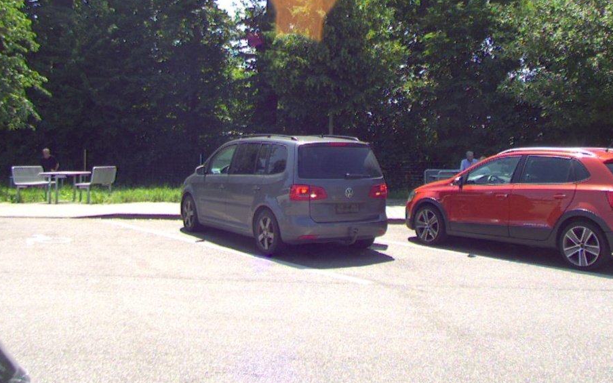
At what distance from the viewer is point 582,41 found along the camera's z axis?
17.7 metres

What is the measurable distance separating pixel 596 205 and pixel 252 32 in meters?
22.5

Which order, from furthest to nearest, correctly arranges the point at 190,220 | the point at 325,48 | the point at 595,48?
the point at 595,48 → the point at 325,48 → the point at 190,220

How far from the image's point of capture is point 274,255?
910 centimetres

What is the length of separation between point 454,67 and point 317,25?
9.58 m

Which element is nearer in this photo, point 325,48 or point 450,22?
point 325,48

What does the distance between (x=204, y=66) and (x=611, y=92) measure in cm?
1567

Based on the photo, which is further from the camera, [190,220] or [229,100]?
[229,100]

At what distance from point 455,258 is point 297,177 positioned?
2362 mm

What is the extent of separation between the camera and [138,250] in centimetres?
928

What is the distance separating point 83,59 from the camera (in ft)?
81.3

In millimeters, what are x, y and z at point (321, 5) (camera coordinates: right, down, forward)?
(368, -4876, 18092)

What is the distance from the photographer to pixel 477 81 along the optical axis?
2430cm

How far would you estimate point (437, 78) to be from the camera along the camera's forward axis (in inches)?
1059

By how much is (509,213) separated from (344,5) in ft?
34.8

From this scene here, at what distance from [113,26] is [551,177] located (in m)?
20.3

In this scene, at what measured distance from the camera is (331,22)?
61.0 feet

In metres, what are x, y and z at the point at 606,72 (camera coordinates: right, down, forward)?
(7.75, -2.99, 18.03)

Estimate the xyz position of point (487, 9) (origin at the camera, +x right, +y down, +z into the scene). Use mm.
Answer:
(6605, -6459, 24988)

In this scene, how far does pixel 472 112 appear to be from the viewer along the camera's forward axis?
24770 mm

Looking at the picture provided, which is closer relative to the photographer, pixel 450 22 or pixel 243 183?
pixel 243 183

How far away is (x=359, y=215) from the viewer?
9.10 metres

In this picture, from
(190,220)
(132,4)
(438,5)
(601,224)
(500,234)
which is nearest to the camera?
(601,224)
